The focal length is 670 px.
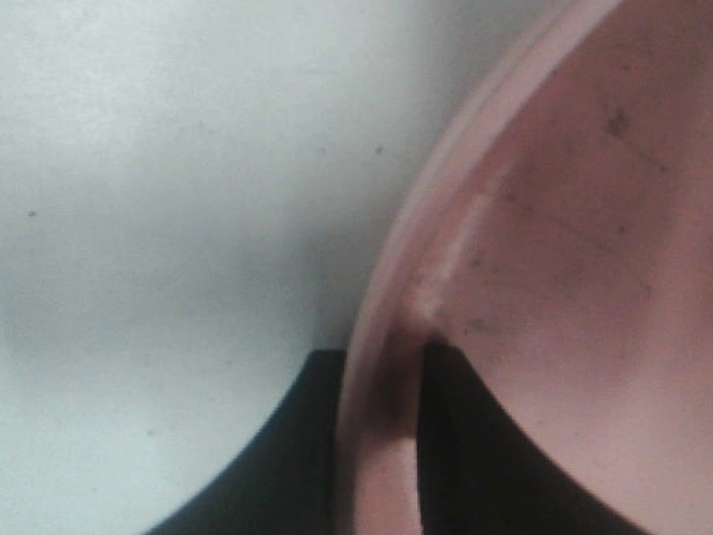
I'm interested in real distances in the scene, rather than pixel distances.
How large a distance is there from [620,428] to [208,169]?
90 mm

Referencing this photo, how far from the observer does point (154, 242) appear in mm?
108

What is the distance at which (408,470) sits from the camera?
0.413 ft

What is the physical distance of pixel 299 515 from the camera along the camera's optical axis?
0.073 m

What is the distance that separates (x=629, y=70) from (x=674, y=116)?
1.1cm

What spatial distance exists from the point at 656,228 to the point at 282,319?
0.065 m

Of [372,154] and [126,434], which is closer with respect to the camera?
[372,154]

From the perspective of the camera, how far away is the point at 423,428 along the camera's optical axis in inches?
4.32

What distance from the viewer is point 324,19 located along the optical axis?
95 millimetres

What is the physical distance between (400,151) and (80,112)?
4.7 cm

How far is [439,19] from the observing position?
9.6cm

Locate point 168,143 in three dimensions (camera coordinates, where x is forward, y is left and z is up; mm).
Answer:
(101, 28, 19)

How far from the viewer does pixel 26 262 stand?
10.8 cm

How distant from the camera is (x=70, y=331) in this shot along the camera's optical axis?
4.50 inches

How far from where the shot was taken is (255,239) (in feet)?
0.359

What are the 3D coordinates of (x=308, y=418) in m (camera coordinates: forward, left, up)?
(0.093, 0.006, -0.020)

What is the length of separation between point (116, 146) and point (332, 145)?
3.2 cm

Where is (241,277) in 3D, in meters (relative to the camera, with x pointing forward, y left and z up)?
(0.112, 0.019, -0.002)

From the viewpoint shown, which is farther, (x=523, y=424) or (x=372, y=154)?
(x=523, y=424)
